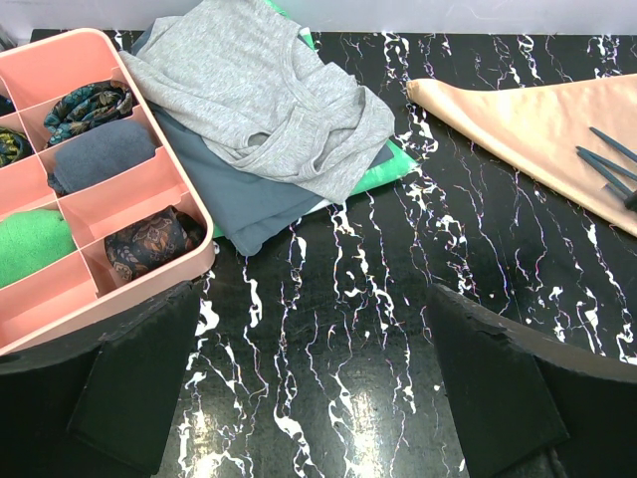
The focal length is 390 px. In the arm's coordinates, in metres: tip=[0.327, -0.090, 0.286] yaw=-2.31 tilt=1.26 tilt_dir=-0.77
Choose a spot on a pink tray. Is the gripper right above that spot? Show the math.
Pink tray: pixel (78, 291)
Spot straight below the gripper: (292, 363)
Offset right in the image ≈ -0.226 m
Offset up in the image ≈ 0.066 m
Image right, in the arm's axes = (cos(yaw), sin(yaw)) = (cos(-2.31), sin(-2.31)) = (-0.674, -0.739)
Image up, in the arm's axes = (-sin(yaw), cos(yaw)) = (0.739, -0.674)
Move = offset right · image right + offset up · image up = -0.226 · (-0.674, -0.739) + 0.066 · (0.739, -0.674) = (0.201, 0.123) m
Goal = tip + move = (0.327, -0.090) + (0.201, 0.123) = (0.528, 0.033) m
Length of the move = √(0.201² + 0.123²) = 0.236 m
Lined up (within 0.02 m)? 0.236 ≥ 0.02, so no
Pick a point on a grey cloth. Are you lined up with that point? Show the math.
Grey cloth: pixel (282, 115)
Spot straight below the gripper: (292, 363)
Offset right in the image ≈ -0.023 m
Offset up in the image ≈ 0.267 m
Image right, in the arm's axes = (cos(yaw), sin(yaw)) = (cos(-2.31), sin(-2.31)) = (-0.674, -0.739)
Image up, in the arm's axes = (-sin(yaw), cos(yaw)) = (0.739, -0.674)
Move = offset right · image right + offset up · image up = -0.023 · (-0.674, -0.739) + 0.267 · (0.739, -0.674) = (0.213, -0.163) m
Goal = tip + move = (0.327, -0.090) + (0.213, -0.163) = (0.540, -0.253) m
Length of the move = √(0.213² + (-0.163)²) = 0.268 m
Lined up (within 0.02 m)? 0.268 ≥ 0.02, so no
